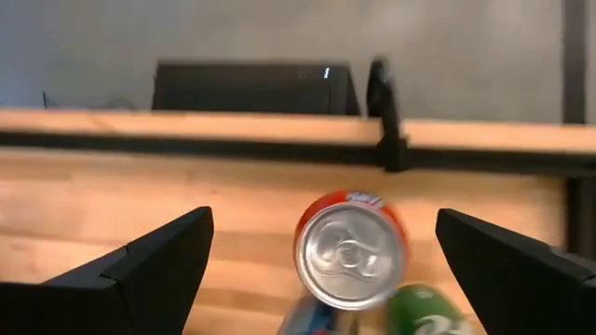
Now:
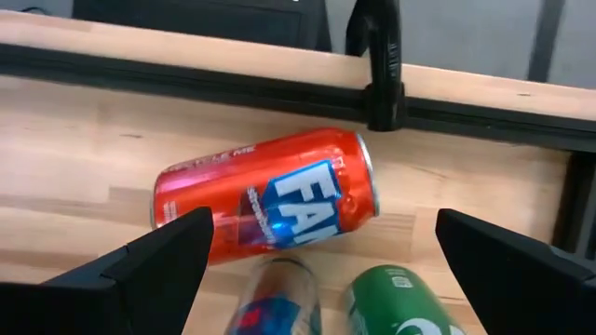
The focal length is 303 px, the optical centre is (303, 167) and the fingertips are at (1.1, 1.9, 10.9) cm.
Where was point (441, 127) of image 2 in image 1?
[445, 166]
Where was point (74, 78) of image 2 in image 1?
[167, 153]
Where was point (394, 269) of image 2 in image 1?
[421, 287]
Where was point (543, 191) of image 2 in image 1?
[547, 214]
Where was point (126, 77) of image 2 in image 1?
[207, 150]
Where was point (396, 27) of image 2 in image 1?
[393, 97]
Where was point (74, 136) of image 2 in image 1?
[169, 195]
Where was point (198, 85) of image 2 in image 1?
[258, 150]
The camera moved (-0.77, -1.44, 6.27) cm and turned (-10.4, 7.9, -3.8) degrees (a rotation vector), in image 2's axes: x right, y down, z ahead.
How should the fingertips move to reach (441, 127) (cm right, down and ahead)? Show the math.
Match in image 1: (445, 166)
Lens distortion: small
With the camera's turn undone = (445, 166) rotated by (10.4, -7.9, 3.8) degrees = (400, 120)
Shift in x = 400 - 441 = -41 px
Pixels from centre = 400 - 303 = 97 px
Depth = (focal length · move right - pixels from centre · move ahead) / shift = (303 · (-0.77) - 97 · 6.27) / (-41) = (-233.31 - 608.19) / (-41) = -841.5 / (-41) = 20.5 cm
Right of the camera = (x - centre x) · depth / focal length = (441 - 303) · 20.5 / 303 = 9.3 cm
Down from the camera = (y - centre y) · depth / focal length = (127 - 167) · 20.5 / 303 = -2.7 cm
Offset = (right, down, depth) - fingertips = (9.3, -2.7, 20.5) - (1.1, 1.9, 10.9) = (8.2, -4.6, 9.6) cm
If I closed now, would that point be between the fingertips? no
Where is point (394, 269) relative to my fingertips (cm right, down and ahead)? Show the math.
Match in image 1: (421, 287)
Lens distortion: small
With the camera's turn undone = (421, 287) rotated by (10.4, -7.9, 3.8) degrees = (365, 229)
Shift in y = 229 - 269 = -40 px
Pixels from centre = 229 - 167 = 62 px
Depth = (focal length · move down - pixels from centre · move ahead) / shift = (303 · (-1.44) - 62 · 6.27) / (-40) = (-436.32 - 388.74) / (-40) = -825.06 / (-40) = 20.6 cm
Right of the camera = (x - centre x) · depth / focal length = (394 - 303) · 20.6 / 303 = 6.2 cm
Down from the camera = (y - centre y) · depth / focal length = (269 - 167) · 20.6 / 303 = 6.9 cm
Offset = (right, down, depth) - fingertips = (6.2, 6.9, 20.6) - (1.1, 1.9, 10.9) = (5.1, 5.0, 9.7) cm
If I closed now, would that point be between the fingertips? no
